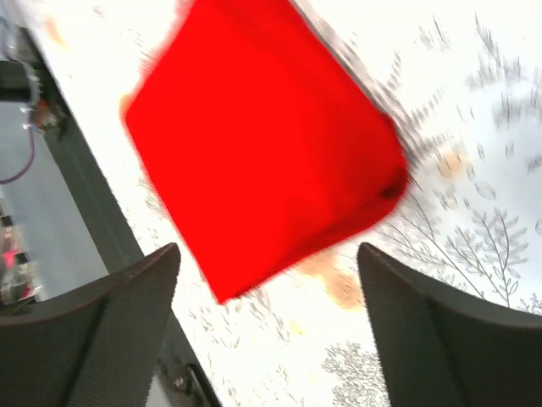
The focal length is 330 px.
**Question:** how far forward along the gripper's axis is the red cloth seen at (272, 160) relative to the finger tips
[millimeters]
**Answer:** ~103 millimeters.

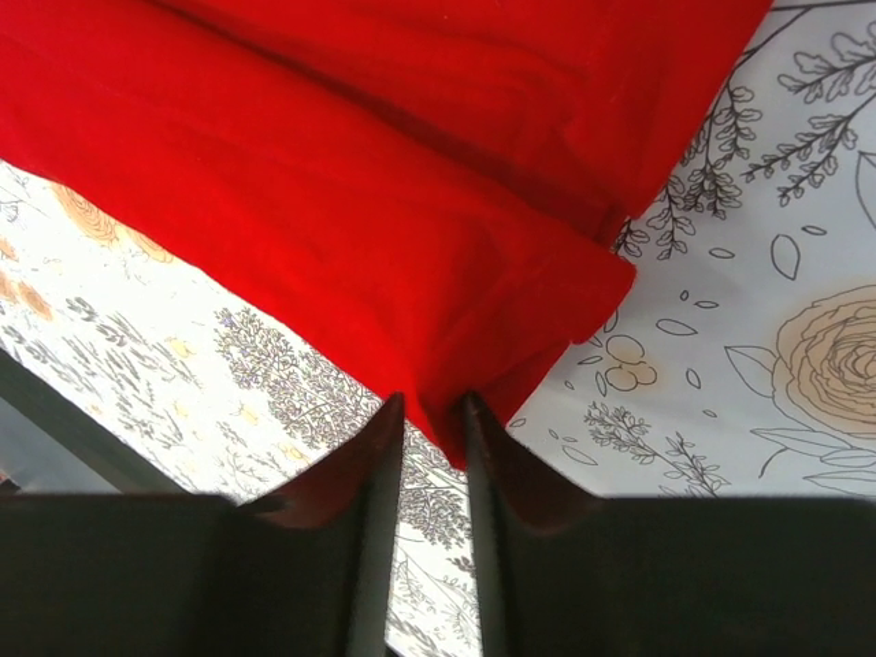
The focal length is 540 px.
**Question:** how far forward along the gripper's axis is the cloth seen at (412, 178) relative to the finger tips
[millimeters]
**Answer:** ~32 millimeters.

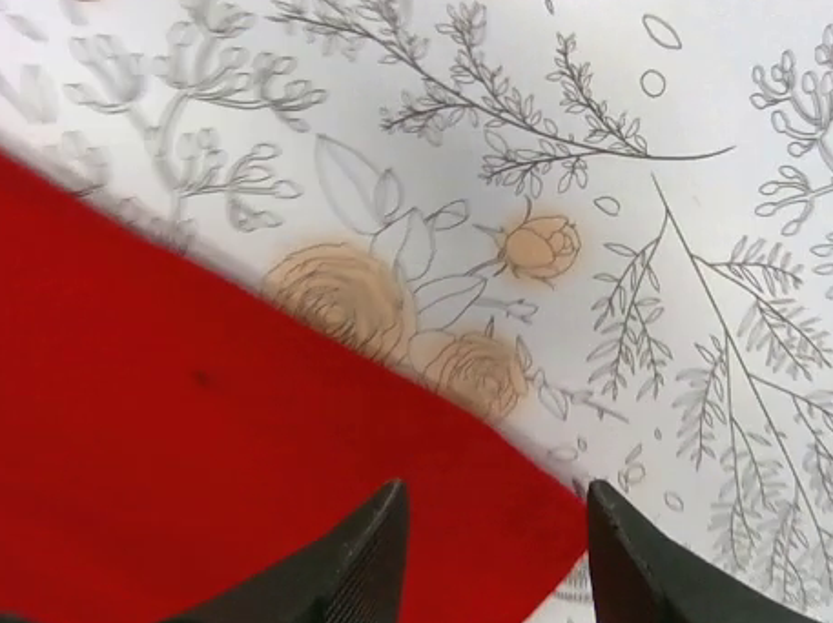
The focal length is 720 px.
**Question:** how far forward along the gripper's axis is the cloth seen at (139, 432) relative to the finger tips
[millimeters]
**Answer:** ~34 millimeters.

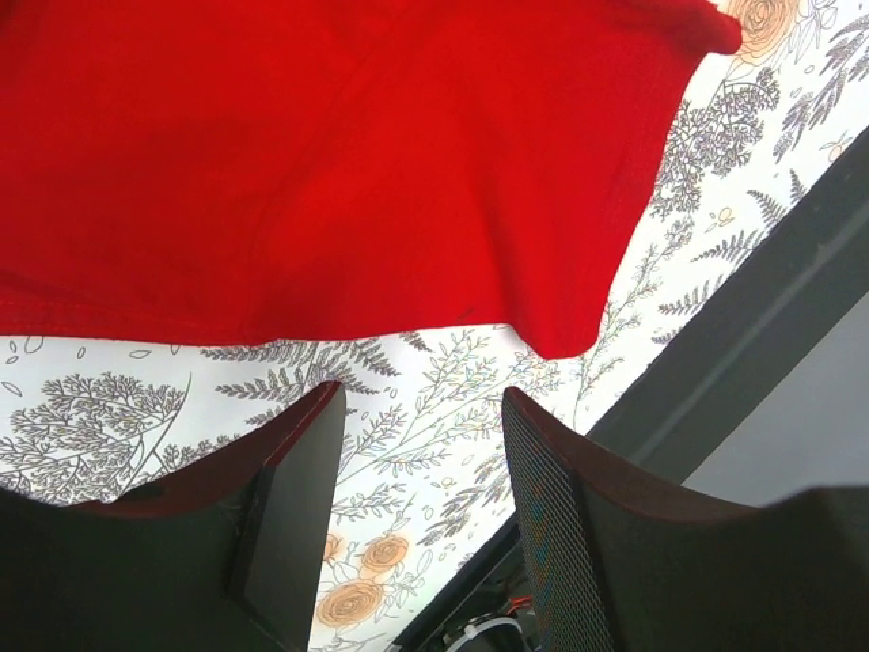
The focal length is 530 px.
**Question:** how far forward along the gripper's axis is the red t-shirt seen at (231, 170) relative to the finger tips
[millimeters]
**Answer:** ~68 millimeters.

